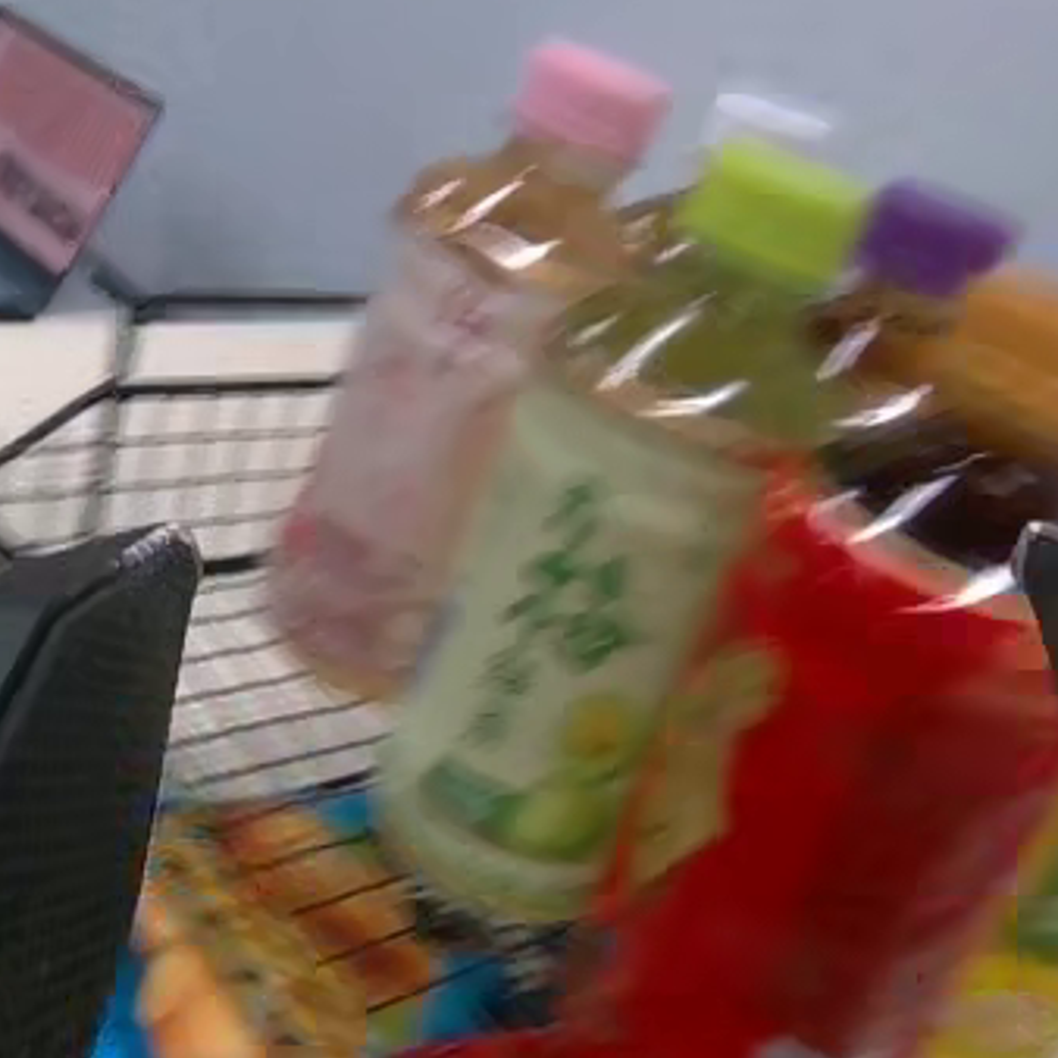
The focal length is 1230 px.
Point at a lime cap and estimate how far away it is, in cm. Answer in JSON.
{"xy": [777, 211], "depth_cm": 20.0}
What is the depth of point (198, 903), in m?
0.31
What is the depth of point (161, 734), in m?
0.09
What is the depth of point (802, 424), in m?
0.21
